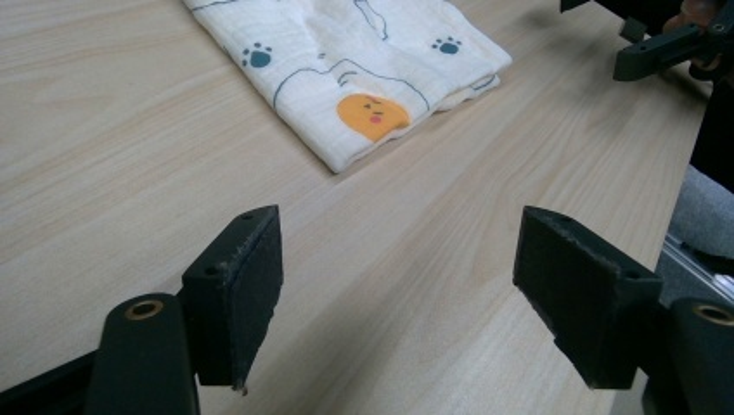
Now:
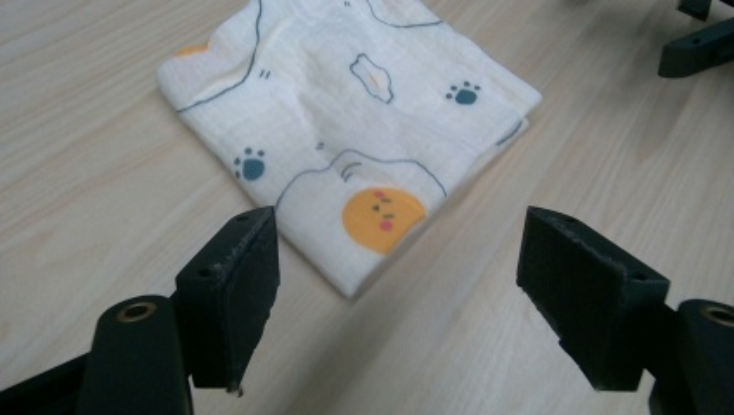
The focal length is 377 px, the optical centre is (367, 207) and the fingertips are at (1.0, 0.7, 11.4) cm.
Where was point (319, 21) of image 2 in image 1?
out of view
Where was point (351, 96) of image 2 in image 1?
[354, 21]
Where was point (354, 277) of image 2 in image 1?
[343, 152]
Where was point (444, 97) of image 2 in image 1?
[430, 46]
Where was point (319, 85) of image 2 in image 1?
[325, 13]
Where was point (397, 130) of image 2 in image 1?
[390, 56]
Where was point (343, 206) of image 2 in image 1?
[338, 101]
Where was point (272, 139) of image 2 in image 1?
[280, 41]
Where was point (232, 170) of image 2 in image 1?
[240, 59]
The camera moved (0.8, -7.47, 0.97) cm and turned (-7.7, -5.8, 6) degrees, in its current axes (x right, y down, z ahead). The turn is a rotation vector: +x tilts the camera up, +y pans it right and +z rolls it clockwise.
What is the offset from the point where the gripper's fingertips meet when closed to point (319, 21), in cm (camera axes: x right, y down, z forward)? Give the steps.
In image 1: out of view, so can't triangulate
Depth ≈ 20.2 cm
Right of the camera = (x − centre x) × depth ÷ focal length = (319 − 367) × 20.2 ÷ 377 = -2.6 cm
Down from the camera = (y − centre y) × depth ÷ focal length = (21 − 207) × 20.2 ÷ 377 = -10.0 cm
From the fingertips = (right, down, depth) − fingertips = (-2.6, -10.0, 20.2) − (1.0, 0.7, 11.4) = (-3.6, -10.7, 8.8) cm
Between the fingers? no
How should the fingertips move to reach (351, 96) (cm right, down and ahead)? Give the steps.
In image 1: (354, 21)
Lens distortion: small
With the camera's turn undone = (354, 21) rotated by (7.7, 5.8, -6) degrees = (369, -46)
Parallax in y = -46 − 96 = -142 px
Pixels from centre = -46 − 207 = -253 px
Depth = (focal length × move down − pixels from centre × move ahead) ÷ parallax = (377 × (-7.47) − (-253) × 0.97) ÷ (-142) = (-2816.19 − (-245.41)) ÷ (-142) = -2570.78 ÷ (-142) = 18.1 cm
Right of the camera = (x − centre x) × depth ÷ focal length = (351 − 367) × 18.1 ÷ 377 = -0.8 cm
Down from the camera = (y − centre y) × depth ÷ focal length = (96 − 207) × 18.1 ÷ 377 = -5.3 cm
From the fingertips = (right, down, depth) − fingertips = (-0.8, -5.3, 18.1) − (1.0, 0.7, 11.4) = (-1.8, -6.0, 6.7) cm
Between the fingers? no
